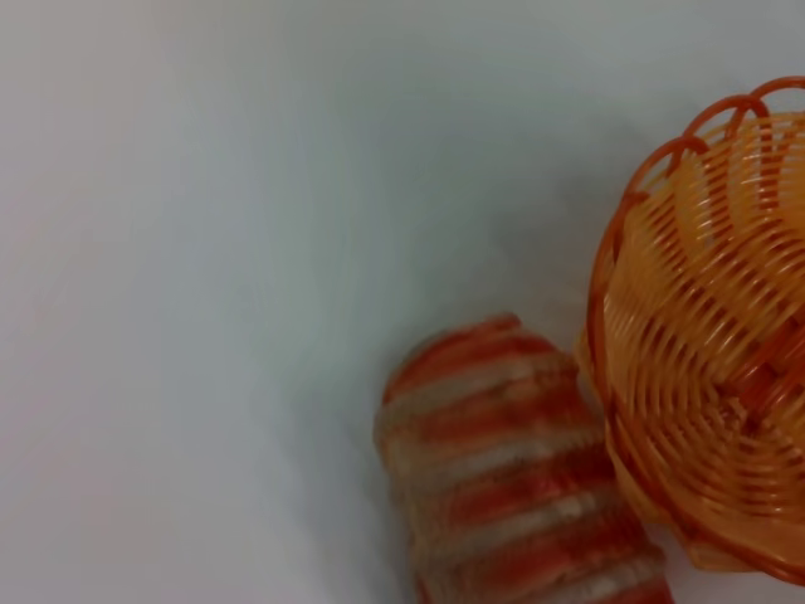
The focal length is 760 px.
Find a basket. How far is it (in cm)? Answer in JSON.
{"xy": [705, 354], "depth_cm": 21.8}
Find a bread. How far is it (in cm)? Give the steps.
Location: (503, 464)
Edges: (398, 510), (606, 454)
Span in pixels = √((606 − 398)² + (510 − 454)²) = 215 px
Physical span ≈ 5.4 cm
Distance = focal length × physical span / span in pixels = 760 × 5.4 / 215 = 19.1 cm
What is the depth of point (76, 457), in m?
0.201
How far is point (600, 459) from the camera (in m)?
0.191
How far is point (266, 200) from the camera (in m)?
0.240
